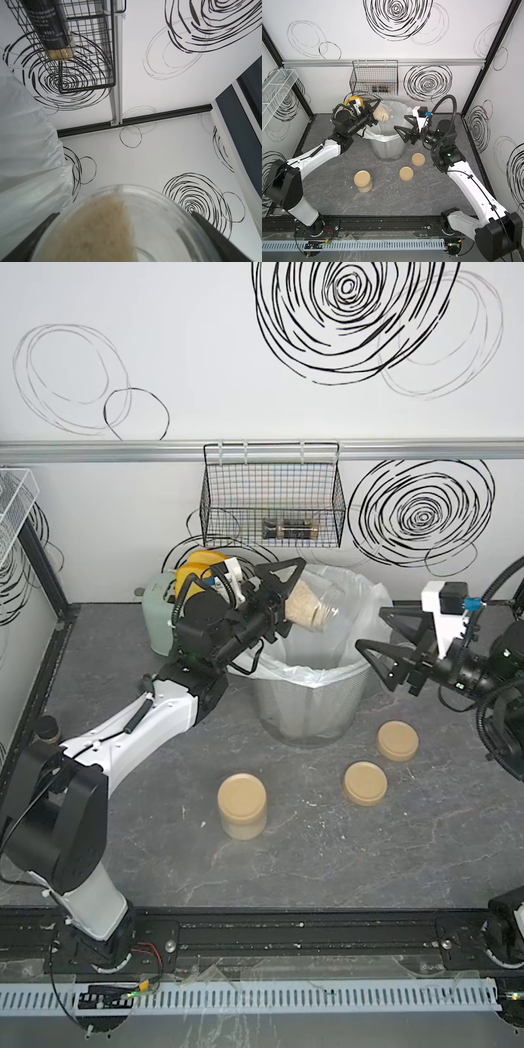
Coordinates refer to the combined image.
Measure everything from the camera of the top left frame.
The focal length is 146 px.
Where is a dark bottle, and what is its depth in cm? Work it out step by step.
Position in the image: (49, 27)
Edge pixels: (37, 33), (66, 19)
Size in the image = √((66 - 37)² + (33 - 19)²) = 32 px
Physical size ≈ 3.4 cm
Depth = focal length · physical size / size in the image = 146 · 3.4 / 32 = 15.5 cm
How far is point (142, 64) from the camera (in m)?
0.460
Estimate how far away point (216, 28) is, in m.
0.394
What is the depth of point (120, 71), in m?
0.424
